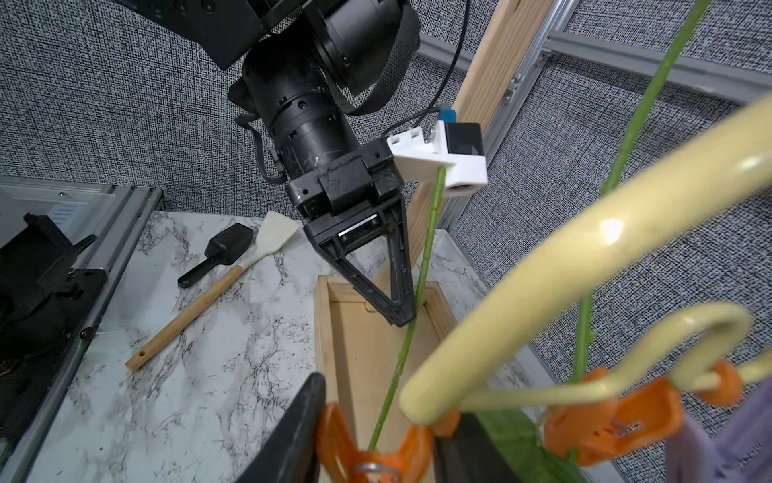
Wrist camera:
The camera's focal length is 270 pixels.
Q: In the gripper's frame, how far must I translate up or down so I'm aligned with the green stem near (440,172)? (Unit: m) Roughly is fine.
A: up by 0.04 m
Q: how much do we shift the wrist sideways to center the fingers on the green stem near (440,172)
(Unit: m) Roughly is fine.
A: right by 0.04 m
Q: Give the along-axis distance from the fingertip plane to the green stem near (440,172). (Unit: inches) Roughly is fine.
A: 5 in
